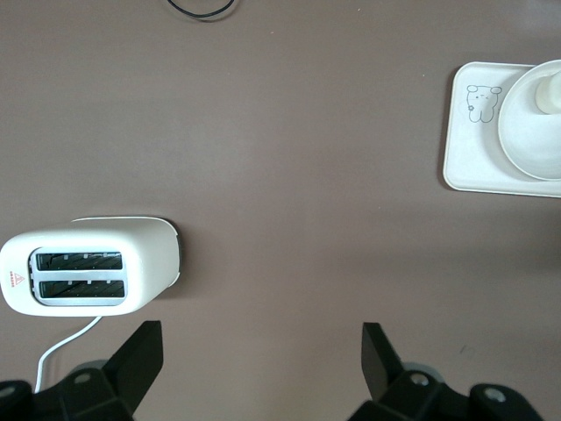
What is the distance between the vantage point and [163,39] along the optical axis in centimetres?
60.5

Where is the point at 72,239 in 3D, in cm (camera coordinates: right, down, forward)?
(-30.6, 3.6, 48.9)

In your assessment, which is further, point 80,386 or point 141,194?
point 141,194

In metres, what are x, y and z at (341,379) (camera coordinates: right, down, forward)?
(0.113, 0.321, 0.657)

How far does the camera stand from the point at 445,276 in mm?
629

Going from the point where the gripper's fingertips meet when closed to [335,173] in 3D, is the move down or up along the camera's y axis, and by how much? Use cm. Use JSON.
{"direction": "up", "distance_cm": 13.7}

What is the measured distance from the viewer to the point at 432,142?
1.988 feet

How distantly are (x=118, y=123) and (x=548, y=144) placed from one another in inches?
30.45

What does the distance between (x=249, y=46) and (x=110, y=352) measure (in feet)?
2.104

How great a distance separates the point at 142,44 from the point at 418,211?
1.918 feet

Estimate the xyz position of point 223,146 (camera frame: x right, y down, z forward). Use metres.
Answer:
(-0.110, -0.125, 0.620)

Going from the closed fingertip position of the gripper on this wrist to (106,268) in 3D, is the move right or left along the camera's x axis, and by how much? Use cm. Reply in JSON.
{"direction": "left", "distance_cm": 25.2}

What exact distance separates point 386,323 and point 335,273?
5.41 inches

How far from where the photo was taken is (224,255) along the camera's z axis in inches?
25.25

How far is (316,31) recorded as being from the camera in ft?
1.948

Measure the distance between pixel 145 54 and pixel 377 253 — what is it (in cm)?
55.6

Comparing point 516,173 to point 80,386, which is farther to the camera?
point 516,173

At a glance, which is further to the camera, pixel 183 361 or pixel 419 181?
pixel 183 361

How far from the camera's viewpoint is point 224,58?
0.604 metres

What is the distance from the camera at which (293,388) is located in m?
0.663

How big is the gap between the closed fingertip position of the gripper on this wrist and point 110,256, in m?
0.417

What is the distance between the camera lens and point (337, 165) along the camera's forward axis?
24.27 inches

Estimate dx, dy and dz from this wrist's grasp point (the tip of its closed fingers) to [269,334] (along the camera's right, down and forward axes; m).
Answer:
(-0.016, 0.170, 0.490)

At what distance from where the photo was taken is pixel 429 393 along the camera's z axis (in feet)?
0.322

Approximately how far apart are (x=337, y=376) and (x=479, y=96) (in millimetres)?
577
